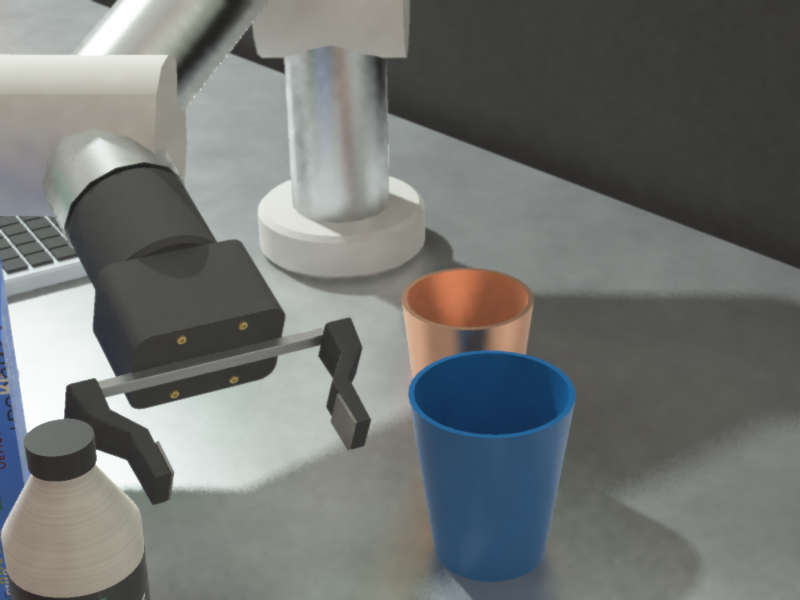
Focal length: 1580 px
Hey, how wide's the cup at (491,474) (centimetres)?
7.4 centimetres
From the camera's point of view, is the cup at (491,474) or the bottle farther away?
The cup
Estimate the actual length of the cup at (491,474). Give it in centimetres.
12.2 centimetres
